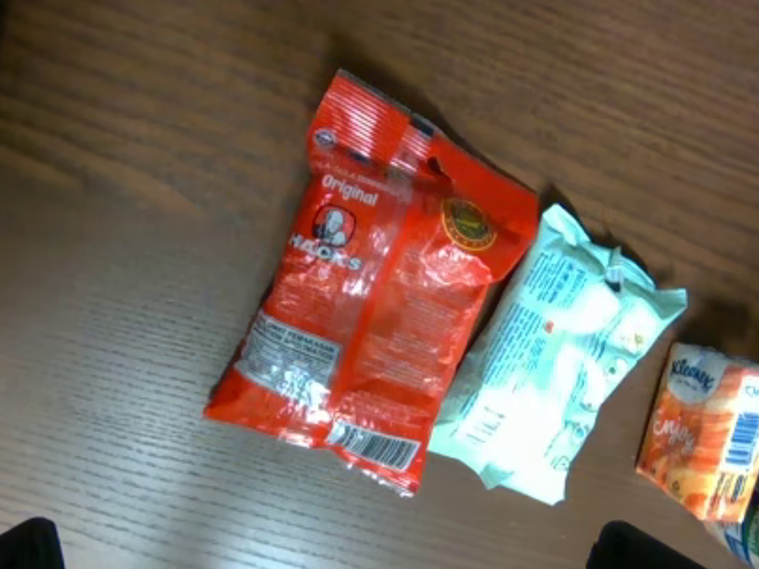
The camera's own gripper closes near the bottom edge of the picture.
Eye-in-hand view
sideways + vertical offset from gripper axis to the red snack bag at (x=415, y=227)
right by 41 mm, up by 0 mm
How far does the hand have to reach forward to get level with the pale green packet?
188 mm
Looking at this photo, what's the depth of the red snack bag?
260 mm
Looking at the image, is the pale green packet situated on the gripper's left or right?
right
